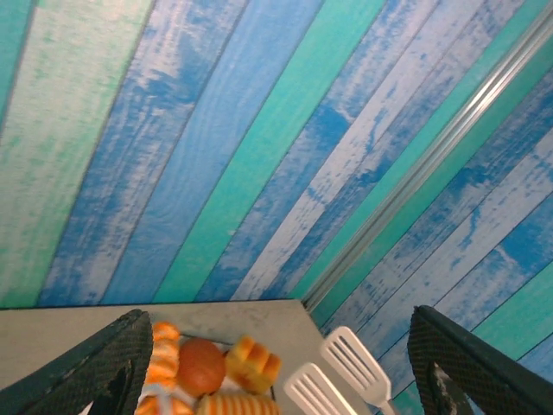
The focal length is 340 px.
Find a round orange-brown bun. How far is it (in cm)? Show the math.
Location: (200, 375)
Edges: (201, 339), (201, 395)
Apparent size = 395 − 339 = 56 px
Real size ≈ 8.5 cm
Distance = focal length × real size / apparent size = 340 × 8.5 / 56 = 51.6 cm
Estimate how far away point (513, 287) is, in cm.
63.2
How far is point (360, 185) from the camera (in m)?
0.756
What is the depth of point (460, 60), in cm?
64.6
